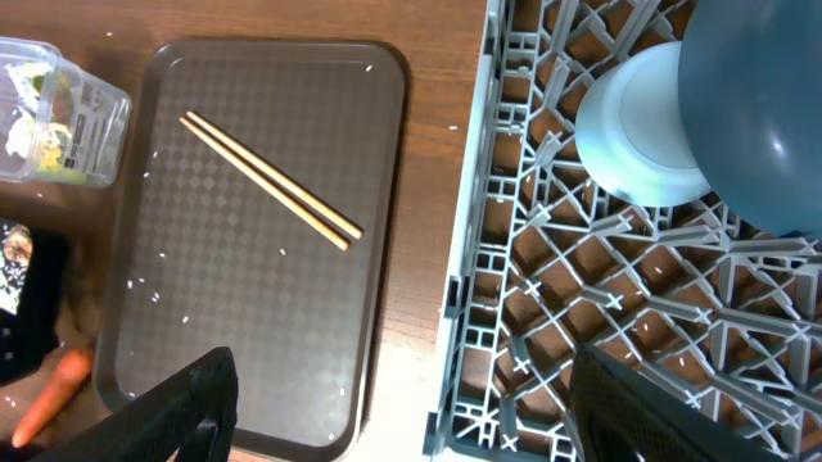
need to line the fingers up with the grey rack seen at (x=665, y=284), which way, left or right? right
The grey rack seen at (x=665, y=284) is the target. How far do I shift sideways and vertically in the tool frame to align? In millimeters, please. 213 millimetres right, 114 millimetres down
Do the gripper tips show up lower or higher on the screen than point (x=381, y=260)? lower
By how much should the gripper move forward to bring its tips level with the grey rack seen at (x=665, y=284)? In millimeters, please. 223 millimetres
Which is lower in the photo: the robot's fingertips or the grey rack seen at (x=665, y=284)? the robot's fingertips
